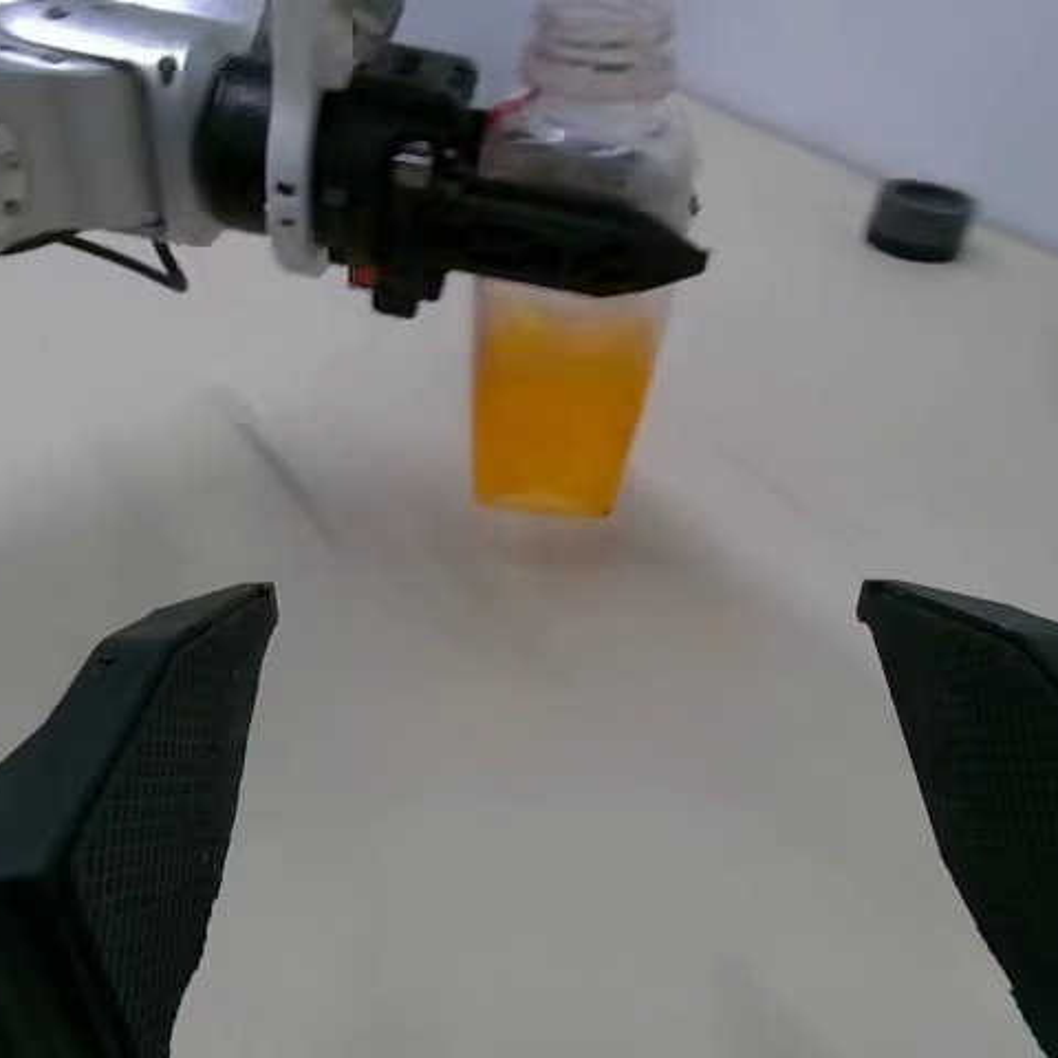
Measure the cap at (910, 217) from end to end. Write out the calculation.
True span ≈ 5.7 cm
Opposite edges: (875, 207), (963, 234)
Span in pixels = √((963 - 875)² + (234 - 207)²) = 92 px
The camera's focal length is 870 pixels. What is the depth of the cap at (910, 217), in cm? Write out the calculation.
Depth = focal length · true span / span in pixels = 870 · 5.7 / 92 = 53.9 cm
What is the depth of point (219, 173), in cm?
23.9
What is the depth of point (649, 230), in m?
0.23
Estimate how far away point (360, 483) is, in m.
0.36
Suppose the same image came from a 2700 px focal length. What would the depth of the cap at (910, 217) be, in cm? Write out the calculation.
Depth = focal length · true span / span in pixels = 2700 · 5.7 / 92 = 167.3 cm
